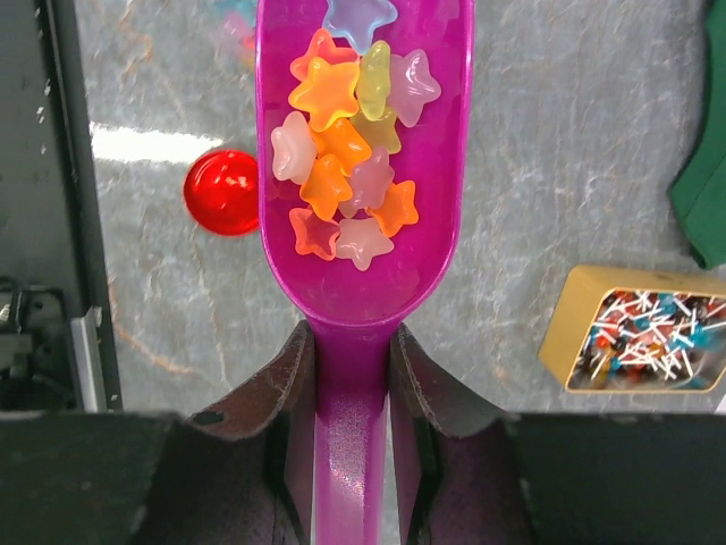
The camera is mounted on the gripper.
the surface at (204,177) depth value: 32 centimetres
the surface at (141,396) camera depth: 40 centimetres
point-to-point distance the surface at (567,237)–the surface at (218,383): 35 centimetres
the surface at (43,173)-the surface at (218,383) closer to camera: the surface at (43,173)
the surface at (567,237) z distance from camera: 41 centimetres
